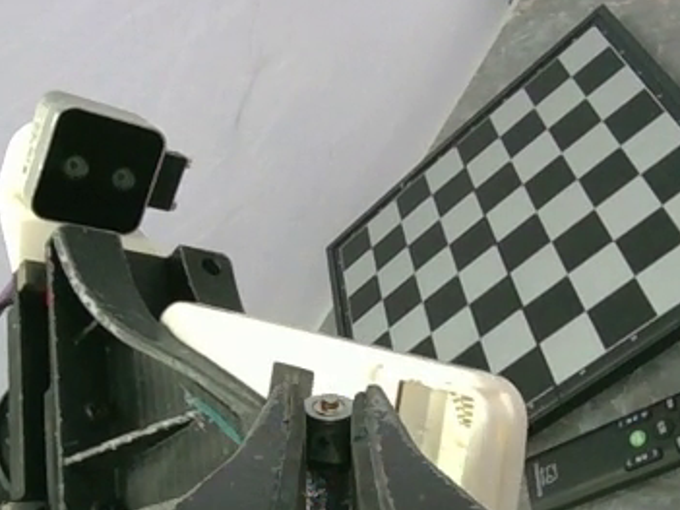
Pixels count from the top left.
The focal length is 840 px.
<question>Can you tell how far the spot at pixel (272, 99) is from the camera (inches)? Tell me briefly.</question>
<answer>Its depth is about 31.1 in.</answer>
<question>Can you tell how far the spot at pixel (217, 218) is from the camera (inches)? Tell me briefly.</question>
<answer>Its depth is about 30.7 in.</answer>
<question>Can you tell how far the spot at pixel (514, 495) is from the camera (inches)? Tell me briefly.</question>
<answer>Its depth is about 6.3 in.</answer>
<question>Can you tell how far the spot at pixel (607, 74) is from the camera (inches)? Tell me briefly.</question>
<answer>Its depth is about 24.3 in.</answer>
